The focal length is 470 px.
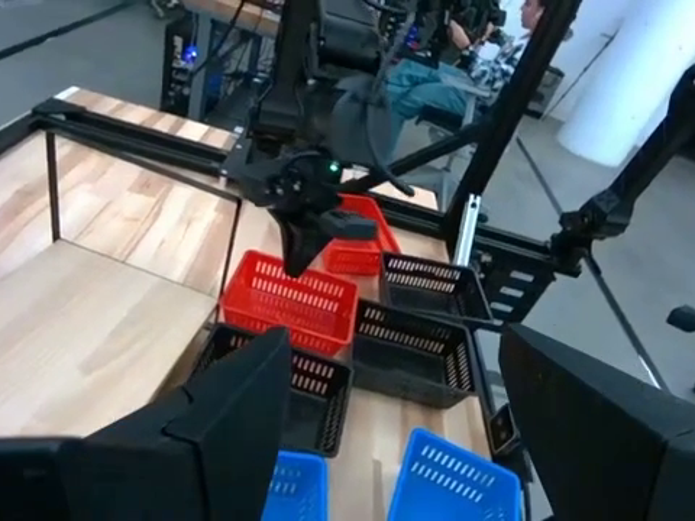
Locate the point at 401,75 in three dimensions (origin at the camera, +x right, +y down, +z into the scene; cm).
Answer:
(25.1, -85.1, 216.4)

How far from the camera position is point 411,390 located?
1.830 ft

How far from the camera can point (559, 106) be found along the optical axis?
5403mm

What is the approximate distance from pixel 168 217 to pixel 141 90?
2666mm

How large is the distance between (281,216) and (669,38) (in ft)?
17.498

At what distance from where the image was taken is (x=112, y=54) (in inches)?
127.77

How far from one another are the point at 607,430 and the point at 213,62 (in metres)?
2.873

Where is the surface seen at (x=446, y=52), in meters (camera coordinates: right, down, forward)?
(0.444, -0.928, 2.091)

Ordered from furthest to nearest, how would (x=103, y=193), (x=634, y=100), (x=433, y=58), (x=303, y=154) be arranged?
1. (x=634, y=100)
2. (x=433, y=58)
3. (x=103, y=193)
4. (x=303, y=154)

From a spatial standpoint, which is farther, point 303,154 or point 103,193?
point 103,193

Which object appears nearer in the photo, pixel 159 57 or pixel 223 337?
pixel 223 337

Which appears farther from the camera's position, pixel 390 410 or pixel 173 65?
pixel 173 65

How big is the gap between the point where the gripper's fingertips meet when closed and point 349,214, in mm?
365

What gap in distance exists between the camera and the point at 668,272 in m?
3.412

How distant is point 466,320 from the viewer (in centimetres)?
63.4

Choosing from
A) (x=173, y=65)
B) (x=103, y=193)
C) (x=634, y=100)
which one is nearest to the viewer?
(x=103, y=193)

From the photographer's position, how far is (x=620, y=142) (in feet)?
15.958

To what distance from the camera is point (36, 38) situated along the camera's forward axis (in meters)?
2.889

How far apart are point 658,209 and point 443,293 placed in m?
4.669

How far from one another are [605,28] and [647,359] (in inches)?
147.98

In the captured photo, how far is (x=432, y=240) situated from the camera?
34.89 inches

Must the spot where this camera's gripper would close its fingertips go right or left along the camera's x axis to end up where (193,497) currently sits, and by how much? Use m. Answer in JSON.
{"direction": "left", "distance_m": 0.030}

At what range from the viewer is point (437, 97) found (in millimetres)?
2146

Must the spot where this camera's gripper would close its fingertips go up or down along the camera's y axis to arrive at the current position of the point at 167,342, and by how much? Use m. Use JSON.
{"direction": "down", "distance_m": 0.064}

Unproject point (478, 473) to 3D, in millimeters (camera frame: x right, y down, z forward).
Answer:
(132, 215, 466)

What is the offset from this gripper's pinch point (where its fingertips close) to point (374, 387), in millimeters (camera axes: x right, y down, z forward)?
(21, 132, 453)

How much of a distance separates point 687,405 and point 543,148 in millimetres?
5360
